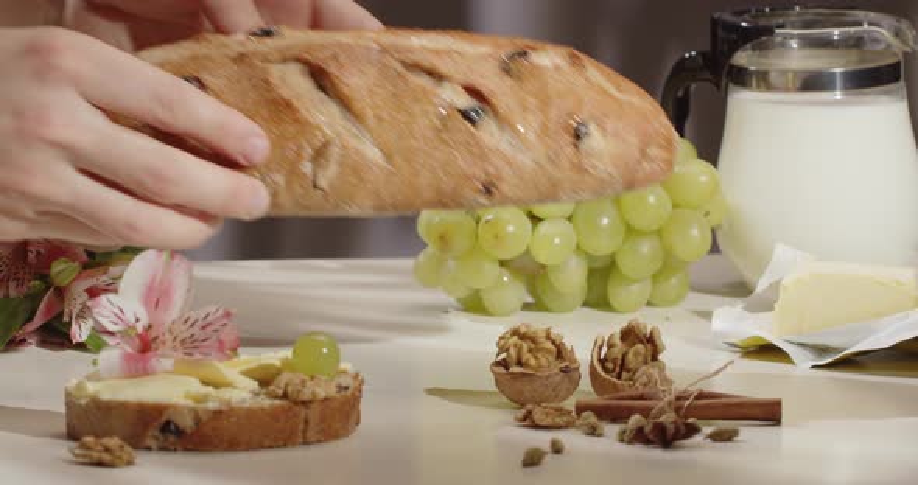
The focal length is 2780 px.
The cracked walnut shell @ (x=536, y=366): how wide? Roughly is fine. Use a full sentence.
The cracked walnut shell @ (x=536, y=366) is roughly 33 millimeters across.
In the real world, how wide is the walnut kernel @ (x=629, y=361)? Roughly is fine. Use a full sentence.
The real width of the walnut kernel @ (x=629, y=361) is roughly 31 millimeters.
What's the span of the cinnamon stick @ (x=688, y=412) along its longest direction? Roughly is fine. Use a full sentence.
Measured end to end, the cinnamon stick @ (x=688, y=412) is approximately 76 millimeters.
